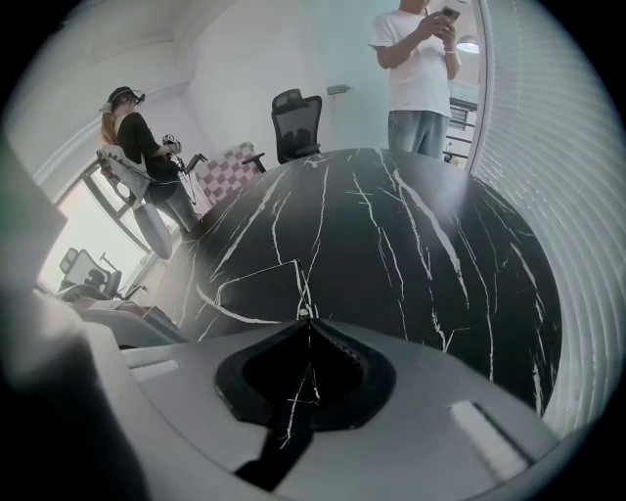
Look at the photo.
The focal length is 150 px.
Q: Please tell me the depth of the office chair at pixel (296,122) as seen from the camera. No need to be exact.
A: approximately 42 inches
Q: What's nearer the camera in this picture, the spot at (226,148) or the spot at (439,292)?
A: the spot at (439,292)
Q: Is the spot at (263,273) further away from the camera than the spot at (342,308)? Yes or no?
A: yes
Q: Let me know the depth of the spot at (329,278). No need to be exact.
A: approximately 7 inches
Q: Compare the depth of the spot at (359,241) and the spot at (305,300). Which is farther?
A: the spot at (359,241)
